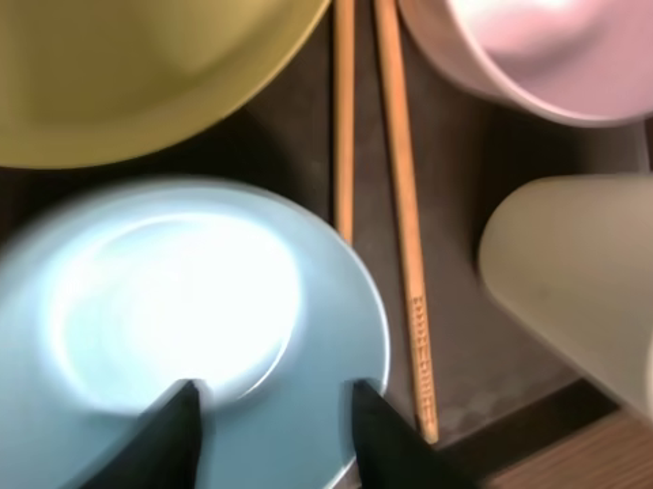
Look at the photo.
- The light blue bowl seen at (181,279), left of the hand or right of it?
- Left.
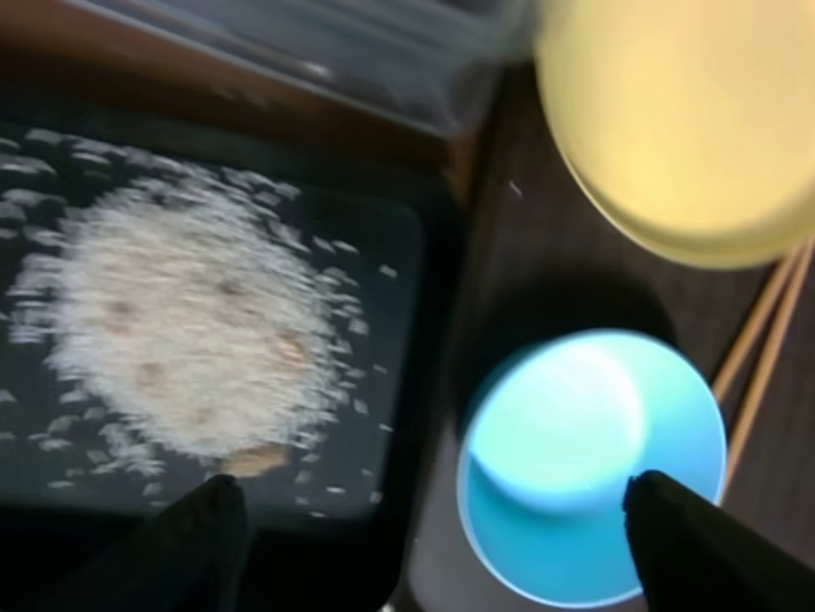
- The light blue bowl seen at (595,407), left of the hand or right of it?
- Right.
